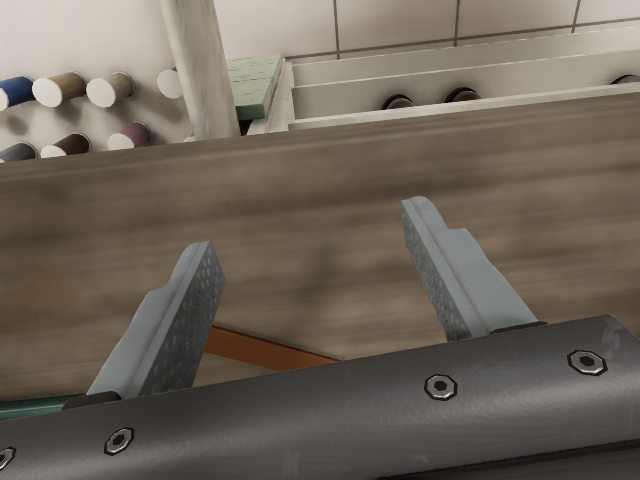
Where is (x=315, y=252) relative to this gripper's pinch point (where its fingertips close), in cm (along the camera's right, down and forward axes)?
(0.1, 0.7, 10.1)

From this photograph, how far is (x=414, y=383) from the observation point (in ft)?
0.191

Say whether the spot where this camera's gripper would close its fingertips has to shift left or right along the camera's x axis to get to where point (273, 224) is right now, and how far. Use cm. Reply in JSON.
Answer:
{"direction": "left", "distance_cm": 2.5}

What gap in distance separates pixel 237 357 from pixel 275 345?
0.031 metres

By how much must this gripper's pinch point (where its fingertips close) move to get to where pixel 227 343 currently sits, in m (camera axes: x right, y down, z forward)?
(-0.064, 0.076, 0.134)

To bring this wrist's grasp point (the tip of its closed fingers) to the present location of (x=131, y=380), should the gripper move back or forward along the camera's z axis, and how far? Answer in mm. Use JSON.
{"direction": "back", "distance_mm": 61}

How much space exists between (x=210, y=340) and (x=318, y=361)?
8.3 cm

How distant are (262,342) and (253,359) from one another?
19 millimetres

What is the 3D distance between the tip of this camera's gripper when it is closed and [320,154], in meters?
0.084

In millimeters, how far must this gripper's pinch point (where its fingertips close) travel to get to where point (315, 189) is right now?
84

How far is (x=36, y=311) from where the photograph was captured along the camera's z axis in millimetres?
268

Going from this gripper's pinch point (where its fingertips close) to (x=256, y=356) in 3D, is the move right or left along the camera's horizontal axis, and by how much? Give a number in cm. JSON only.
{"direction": "left", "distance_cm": 4.4}

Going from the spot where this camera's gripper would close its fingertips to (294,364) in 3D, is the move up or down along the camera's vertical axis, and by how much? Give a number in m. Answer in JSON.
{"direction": "down", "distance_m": 0.096}

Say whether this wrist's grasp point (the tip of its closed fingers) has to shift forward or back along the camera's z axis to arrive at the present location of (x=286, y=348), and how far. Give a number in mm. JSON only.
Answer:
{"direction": "forward", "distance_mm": 140}

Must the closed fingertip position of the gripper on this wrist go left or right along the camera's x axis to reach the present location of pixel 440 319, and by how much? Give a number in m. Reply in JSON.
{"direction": "right", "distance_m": 0.038}

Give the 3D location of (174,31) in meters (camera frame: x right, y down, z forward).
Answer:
(-0.090, -0.130, 0.241)

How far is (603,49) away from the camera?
0.926 meters

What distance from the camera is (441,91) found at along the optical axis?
28.94 inches

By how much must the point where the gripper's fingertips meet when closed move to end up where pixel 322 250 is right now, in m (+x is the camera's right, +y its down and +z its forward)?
(0.006, 0.006, 0.101)

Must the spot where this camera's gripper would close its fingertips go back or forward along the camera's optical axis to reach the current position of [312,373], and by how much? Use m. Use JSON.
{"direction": "back", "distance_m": 0.088}
